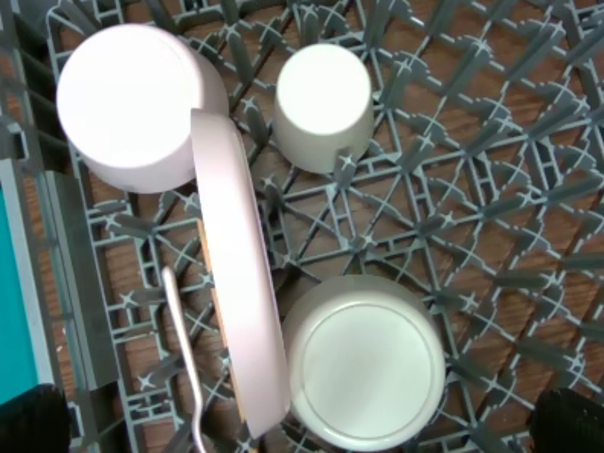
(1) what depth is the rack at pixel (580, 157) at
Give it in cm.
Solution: 37.5 cm.
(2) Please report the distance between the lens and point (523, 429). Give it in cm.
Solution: 37.3 cm.
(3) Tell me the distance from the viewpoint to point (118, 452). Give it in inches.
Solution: 14.4 in.
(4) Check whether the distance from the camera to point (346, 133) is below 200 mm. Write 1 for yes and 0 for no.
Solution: 0
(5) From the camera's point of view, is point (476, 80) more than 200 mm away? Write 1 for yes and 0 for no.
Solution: 1
